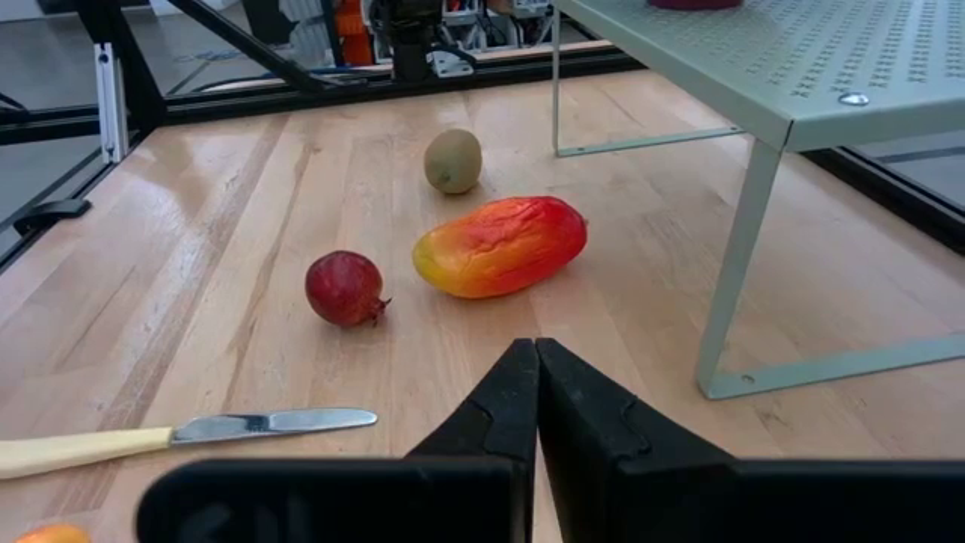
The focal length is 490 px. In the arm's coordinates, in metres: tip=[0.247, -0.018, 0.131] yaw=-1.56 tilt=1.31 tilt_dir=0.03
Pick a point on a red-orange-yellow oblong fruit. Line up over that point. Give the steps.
Red-orange-yellow oblong fruit: pixel (493, 251)
Where the gripper would land: below the image
Error right in the image ≈ -0.013 m
Error up in the image ≈ 0.184 m
Image right, in the arm's axes = (cos(yaw), sin(yaw)) = (cos(-1.56), sin(-1.56)) = (0.011, -1.000)
Image up, in the arm's axes = (-sin(yaw), cos(yaw)) = (1.000, 0.011)
Move = error right · image right + error up · image up = -0.013 · (0.011, -1.000) + 0.184 · (1.000, 0.011) = (0.184, 0.015) m
New position = tip + move = (0.247, -0.018) + (0.184, 0.015) = (0.431, -0.003) m
Distance to move = √(0.184² + 0.015²) = 0.185 m
Lined up already (within 0.02 m)? 0.185 ≥ 0.02, so no
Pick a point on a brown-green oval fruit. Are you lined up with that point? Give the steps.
Brown-green oval fruit: pixel (454, 153)
Where the gripper would land: below the image
Error right in the image ≈ -0.045 m
Error up in the image ≈ 0.336 m
Image right, in the arm's axes = (cos(yaw), sin(yaw)) = (cos(-1.56), sin(-1.56)) = (0.011, -1.000)
Image up, in the arm's axes = (-sin(yaw), cos(yaw)) = (1.000, 0.011)
Move = error right · image right + error up · image up = -0.045 · (0.011, -1.000) + 0.336 · (1.000, 0.011) = (0.336, 0.049) m
New position = tip + move = (0.247, -0.018) + (0.336, 0.049) = (0.583, 0.031) m
Distance to move = √(0.336² + 0.049²) = 0.340 m
Lined up (within 0.02 m)? 0.340 ≥ 0.02, so no
